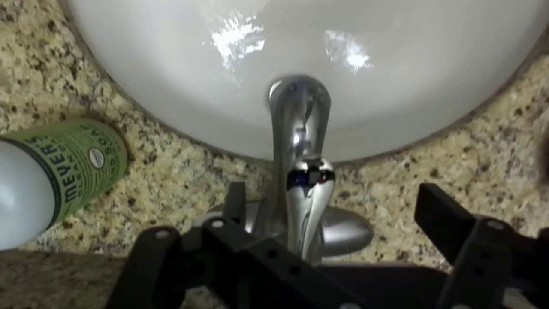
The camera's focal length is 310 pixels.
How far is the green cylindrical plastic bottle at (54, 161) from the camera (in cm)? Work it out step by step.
Real size ~ 6.4 cm
Endpoints: (46, 124), (66, 215)
Size in the image = sqrt((66 - 46)**2 + (215 - 124)**2) = 93 px
Distance from the camera = focal length * real size / size in the image = 310 * 6.4 / 93 = 21.3 cm
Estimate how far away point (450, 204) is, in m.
0.134
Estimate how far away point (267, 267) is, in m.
0.085
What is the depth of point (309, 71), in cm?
26.4
